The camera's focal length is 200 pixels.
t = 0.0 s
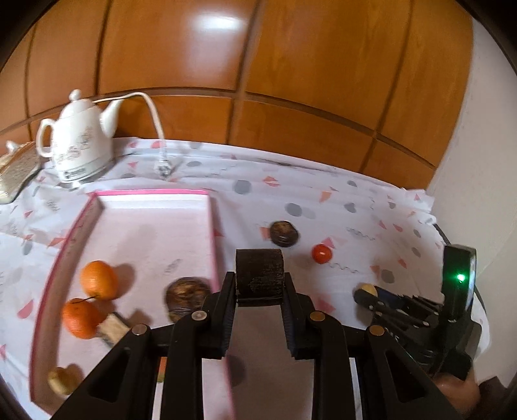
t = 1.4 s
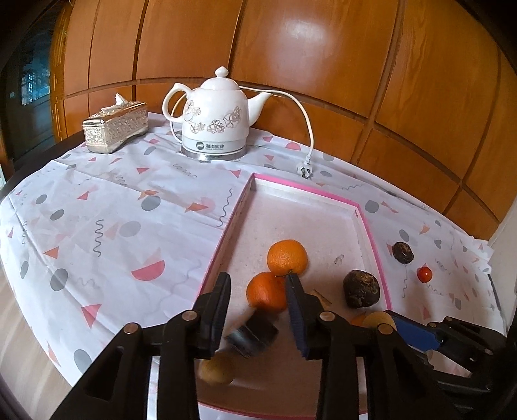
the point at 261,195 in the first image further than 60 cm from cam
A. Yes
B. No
B. No
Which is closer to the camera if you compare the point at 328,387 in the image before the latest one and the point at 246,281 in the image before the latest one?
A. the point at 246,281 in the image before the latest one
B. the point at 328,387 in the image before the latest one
B. the point at 328,387 in the image before the latest one
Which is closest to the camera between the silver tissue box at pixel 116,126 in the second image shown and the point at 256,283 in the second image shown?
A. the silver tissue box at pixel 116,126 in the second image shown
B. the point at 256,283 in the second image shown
B. the point at 256,283 in the second image shown
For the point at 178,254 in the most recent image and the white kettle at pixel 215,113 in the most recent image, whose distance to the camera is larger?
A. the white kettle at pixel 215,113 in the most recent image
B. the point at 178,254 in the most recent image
A. the white kettle at pixel 215,113 in the most recent image
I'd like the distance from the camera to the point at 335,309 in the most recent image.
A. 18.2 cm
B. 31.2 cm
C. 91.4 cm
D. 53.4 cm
A. 18.2 cm
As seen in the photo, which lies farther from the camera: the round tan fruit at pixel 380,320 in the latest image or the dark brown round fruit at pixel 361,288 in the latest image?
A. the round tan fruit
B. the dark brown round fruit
B. the dark brown round fruit
